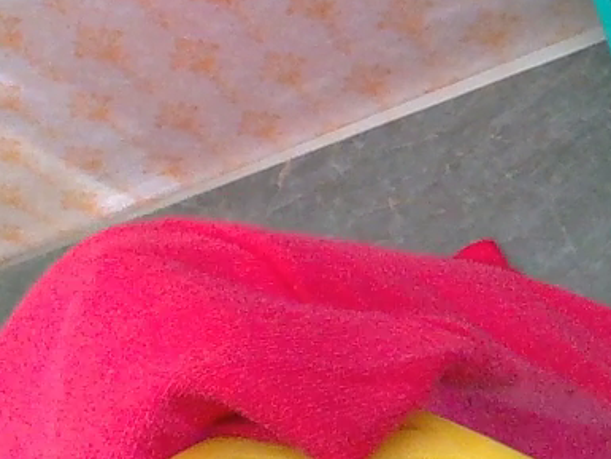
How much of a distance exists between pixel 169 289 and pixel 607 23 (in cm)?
49.0

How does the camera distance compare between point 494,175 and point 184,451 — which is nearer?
point 184,451

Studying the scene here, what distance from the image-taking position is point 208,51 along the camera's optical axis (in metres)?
0.638

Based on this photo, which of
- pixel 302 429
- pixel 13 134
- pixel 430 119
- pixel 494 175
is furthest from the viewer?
pixel 13 134

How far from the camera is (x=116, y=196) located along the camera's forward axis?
84.2 cm

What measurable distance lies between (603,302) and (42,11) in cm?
56.6

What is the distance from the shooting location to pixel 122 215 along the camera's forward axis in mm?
852

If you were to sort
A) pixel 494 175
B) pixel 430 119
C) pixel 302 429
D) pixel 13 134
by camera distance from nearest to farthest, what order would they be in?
1. pixel 302 429
2. pixel 494 175
3. pixel 430 119
4. pixel 13 134

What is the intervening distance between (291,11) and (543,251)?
328 millimetres

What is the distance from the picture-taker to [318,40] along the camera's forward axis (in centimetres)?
63.0

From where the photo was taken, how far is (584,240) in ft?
1.687

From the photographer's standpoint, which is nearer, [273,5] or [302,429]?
[302,429]

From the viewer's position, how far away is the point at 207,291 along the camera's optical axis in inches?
3.57

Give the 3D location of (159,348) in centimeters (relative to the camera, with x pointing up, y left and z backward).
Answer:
(-1.6, 1.9, -8.5)

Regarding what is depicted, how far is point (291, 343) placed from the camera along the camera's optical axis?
81 millimetres

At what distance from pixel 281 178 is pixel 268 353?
65.5 centimetres

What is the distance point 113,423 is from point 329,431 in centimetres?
2.9

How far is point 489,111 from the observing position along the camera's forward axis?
2.043 feet

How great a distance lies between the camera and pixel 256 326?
8.3 centimetres

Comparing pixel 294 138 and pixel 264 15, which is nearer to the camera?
pixel 264 15

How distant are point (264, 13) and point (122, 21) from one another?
5.39 inches

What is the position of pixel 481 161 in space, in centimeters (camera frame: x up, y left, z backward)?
(6.8, -17.4, -60.1)

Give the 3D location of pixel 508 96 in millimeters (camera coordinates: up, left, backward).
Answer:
(137, -209, -619)
